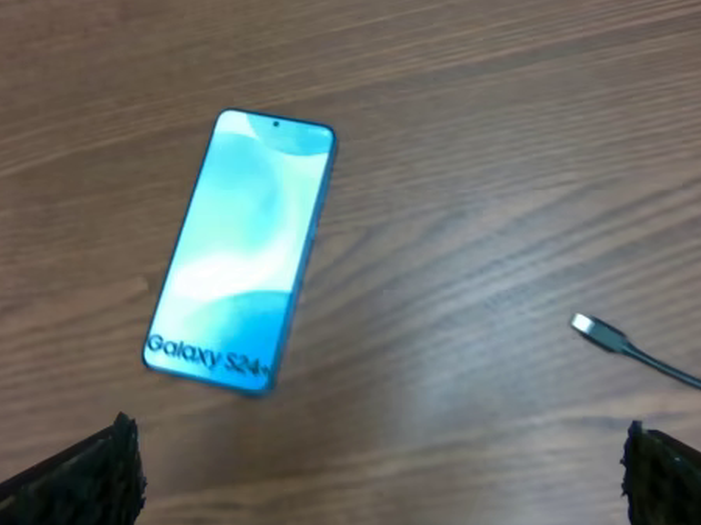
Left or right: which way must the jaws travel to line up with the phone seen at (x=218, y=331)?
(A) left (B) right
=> (A) left
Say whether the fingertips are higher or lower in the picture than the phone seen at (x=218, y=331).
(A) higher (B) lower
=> (B) lower
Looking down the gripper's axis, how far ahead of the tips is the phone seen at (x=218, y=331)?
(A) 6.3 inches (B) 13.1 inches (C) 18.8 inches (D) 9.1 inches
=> (A) 6.3 inches
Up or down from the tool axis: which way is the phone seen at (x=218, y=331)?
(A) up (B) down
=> (B) down
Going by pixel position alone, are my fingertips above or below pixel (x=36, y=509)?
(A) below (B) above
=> (B) above
